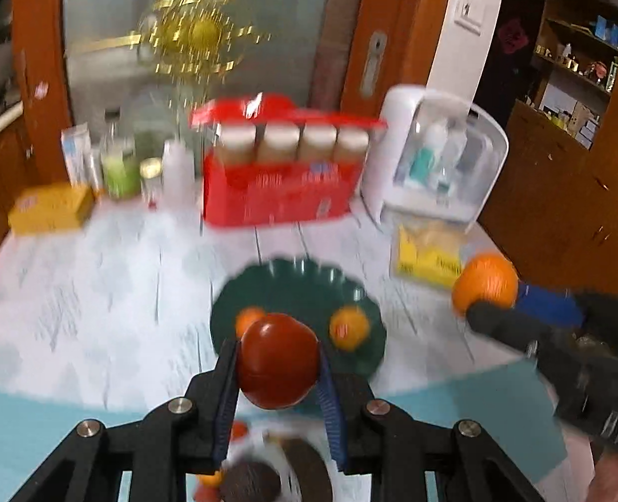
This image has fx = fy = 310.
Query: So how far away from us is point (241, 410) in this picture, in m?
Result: approximately 0.319 m
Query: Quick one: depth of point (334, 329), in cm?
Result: approximately 38.9 cm
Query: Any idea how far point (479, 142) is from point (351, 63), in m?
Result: approximately 0.307 m
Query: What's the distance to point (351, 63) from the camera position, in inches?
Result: approximately 22.2 in
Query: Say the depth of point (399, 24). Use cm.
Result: approximately 49.9 cm
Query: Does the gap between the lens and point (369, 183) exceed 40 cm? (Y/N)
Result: Y
